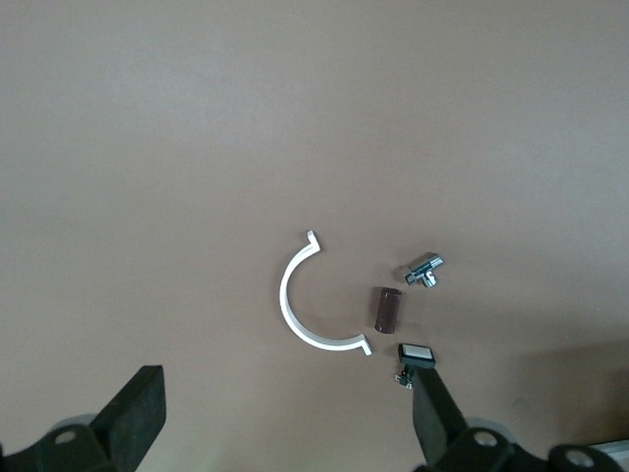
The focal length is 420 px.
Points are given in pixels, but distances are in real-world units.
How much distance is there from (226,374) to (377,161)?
1.315 feet

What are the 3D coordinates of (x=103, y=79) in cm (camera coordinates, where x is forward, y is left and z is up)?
(59.3, 30.0, 22.3)

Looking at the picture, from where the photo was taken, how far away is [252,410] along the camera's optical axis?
2.210 ft

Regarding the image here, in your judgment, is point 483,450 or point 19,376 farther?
point 19,376

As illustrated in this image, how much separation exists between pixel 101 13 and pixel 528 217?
666mm

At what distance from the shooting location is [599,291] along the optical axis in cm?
62.0

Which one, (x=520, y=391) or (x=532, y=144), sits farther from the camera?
(x=520, y=391)

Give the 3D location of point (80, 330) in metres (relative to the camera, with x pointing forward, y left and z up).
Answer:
(0.662, 0.368, -0.149)

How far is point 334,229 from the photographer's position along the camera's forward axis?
0.618 meters

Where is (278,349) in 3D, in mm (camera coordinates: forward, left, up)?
(654, 55, -175)

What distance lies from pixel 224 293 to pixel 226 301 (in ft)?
0.041

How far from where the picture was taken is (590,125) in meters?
0.580

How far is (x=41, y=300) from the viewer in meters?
0.655

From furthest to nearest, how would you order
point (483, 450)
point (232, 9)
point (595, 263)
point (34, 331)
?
point (34, 331) → point (595, 263) → point (232, 9) → point (483, 450)

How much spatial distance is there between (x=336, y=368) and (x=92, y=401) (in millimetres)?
400

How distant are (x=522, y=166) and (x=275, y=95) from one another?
14.29 inches

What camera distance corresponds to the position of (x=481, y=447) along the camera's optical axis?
0.333 feet

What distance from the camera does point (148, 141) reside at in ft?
1.988

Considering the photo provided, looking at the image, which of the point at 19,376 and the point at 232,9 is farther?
the point at 19,376

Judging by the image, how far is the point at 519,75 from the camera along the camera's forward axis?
0.572m

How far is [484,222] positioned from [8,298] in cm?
73.6

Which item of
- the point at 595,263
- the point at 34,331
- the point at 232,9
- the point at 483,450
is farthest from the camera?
the point at 34,331

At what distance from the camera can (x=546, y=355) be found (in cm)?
64.0
